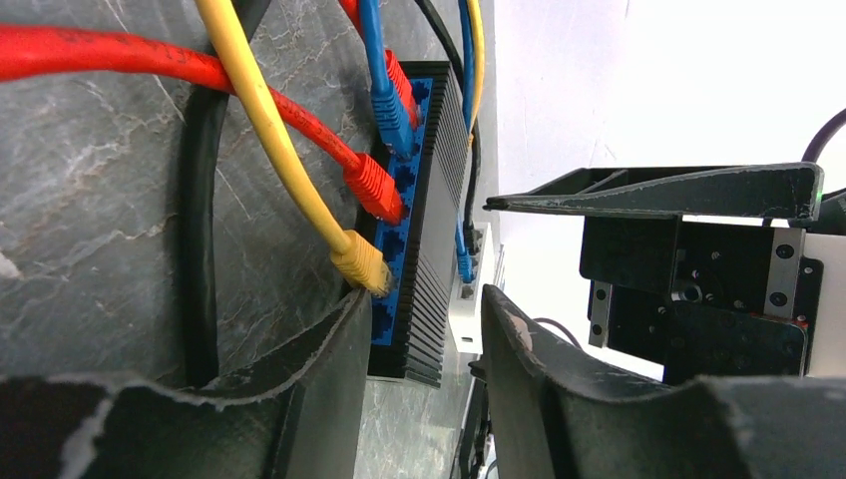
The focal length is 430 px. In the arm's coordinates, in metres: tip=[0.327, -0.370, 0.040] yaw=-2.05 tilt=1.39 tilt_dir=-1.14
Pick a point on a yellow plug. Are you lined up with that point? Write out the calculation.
Yellow plug: at (359, 263)
Going straight down, the gripper lands at: (336, 292)
Error right in the picture ~ -0.019 m (measured in the arm's xy plane; from this camera angle, the point appears right of the landing spot)
Error up in the picture ~ 0.011 m
Picture right, in the arm's axes = (cos(yaw), sin(yaw)) = (cos(-2.05), sin(-2.05)) = (-0.461, -0.887)
Picture up, in the arm's axes = (-sin(yaw), cos(yaw)) = (0.887, -0.461)
Move = error right * picture right + error up * picture up = -0.019 * (-0.461, -0.887) + 0.011 * (0.887, -0.461) = (0.019, 0.012) m
New position = tip + move = (0.327, -0.370) + (0.019, 0.012) = (0.346, -0.358) m
Length of the move = sqrt(0.019**2 + 0.012**2) = 0.022 m
Lined up (within 0.02 m)? 0.022 >= 0.02, so no
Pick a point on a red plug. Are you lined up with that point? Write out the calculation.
Red plug: at (368, 180)
Going straight down, the gripper lands at: (336, 292)
Error right in the picture ~ -0.006 m (measured in the arm's xy plane; from this camera angle, the point appears right of the landing spot)
Error up in the picture ~ 0.040 m
Picture right, in the arm's axes = (cos(yaw), sin(yaw)) = (cos(-2.05), sin(-2.05)) = (-0.461, -0.887)
Picture up, in the arm's axes = (-sin(yaw), cos(yaw)) = (0.887, -0.461)
Move = error right * picture right + error up * picture up = -0.006 * (-0.461, -0.887) + 0.040 * (0.887, -0.461) = (0.038, -0.013) m
New position = tip + move = (0.327, -0.370) + (0.038, -0.013) = (0.365, -0.383) m
Length of the move = sqrt(0.038**2 + (-0.013)**2) = 0.040 m
Lined up (within 0.02 m)? 0.040 >= 0.02, so no
